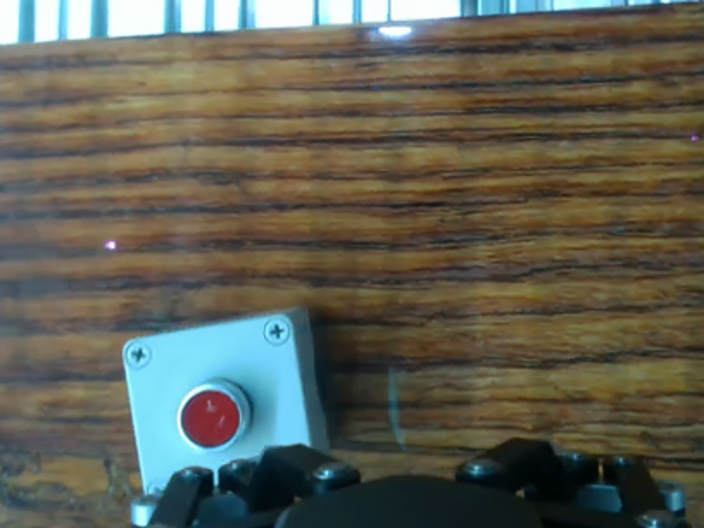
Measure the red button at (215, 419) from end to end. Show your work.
Actual span ≈ 2.3 cm
Edges: (182, 419), (240, 419)
Span in pixels = 240 - 182 = 58 px
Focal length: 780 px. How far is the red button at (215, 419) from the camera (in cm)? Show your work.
Depth = focal length * actual span / span in pixels = 780 * 2.3 / 58 = 30.9 cm
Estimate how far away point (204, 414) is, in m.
0.309
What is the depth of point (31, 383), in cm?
40.6
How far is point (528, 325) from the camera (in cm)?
39.7
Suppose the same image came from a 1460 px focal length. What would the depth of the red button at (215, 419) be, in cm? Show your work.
Depth = focal length * actual span / span in pixels = 1460 * 2.3 / 58 = 57.9 cm
